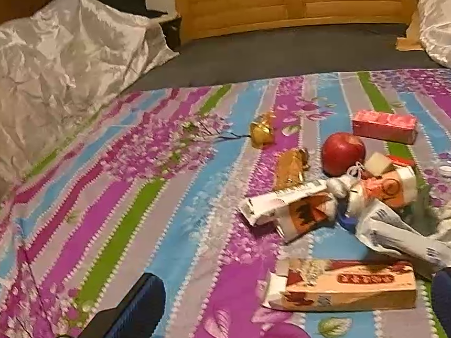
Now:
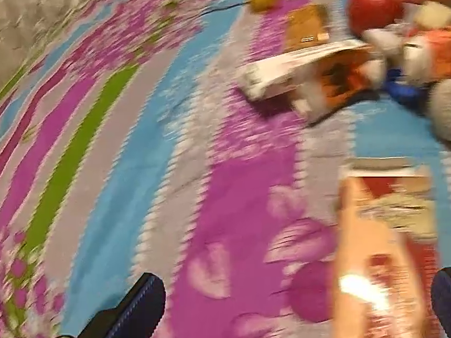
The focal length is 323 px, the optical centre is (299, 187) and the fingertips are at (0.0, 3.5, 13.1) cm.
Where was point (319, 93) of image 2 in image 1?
[292, 223]
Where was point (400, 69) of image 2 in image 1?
[346, 207]
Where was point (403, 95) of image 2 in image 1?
[347, 224]
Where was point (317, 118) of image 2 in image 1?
[289, 239]
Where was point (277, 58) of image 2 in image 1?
[267, 195]
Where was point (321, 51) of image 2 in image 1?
[297, 192]
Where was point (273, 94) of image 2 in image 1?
[263, 222]
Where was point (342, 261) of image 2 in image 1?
[291, 319]
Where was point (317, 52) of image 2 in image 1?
[294, 193]
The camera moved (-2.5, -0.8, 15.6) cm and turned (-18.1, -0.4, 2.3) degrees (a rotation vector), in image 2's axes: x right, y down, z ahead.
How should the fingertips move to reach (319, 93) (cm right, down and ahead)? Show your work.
Same point in image 1: (292, 223)
Lens distortion: too large to triangulate
Depth by eye ≈ 26.1 cm
Right of the camera ≈ 1.7 cm
Down from the camera ≈ -7.8 cm
From the fingertips = (right, down, depth) - fingertips = (1.7, -7.8, 26.1) - (0.0, 3.5, 13.1) = (1.7, -11.3, 13.0) cm
Is that point where the fingertips would close? no
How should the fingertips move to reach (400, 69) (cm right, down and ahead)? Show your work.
Same point in image 1: (346, 207)
Lens distortion: too large to triangulate
Depth by eye ≈ 26.9 cm
Right of the camera ≈ 9.1 cm
Down from the camera ≈ -10.7 cm
From the fingertips = (right, down, depth) - fingertips = (9.1, -10.7, 26.9) - (0.0, 3.5, 13.1) = (9.1, -14.2, 13.8) cm
Is that point where the fingertips would close? no
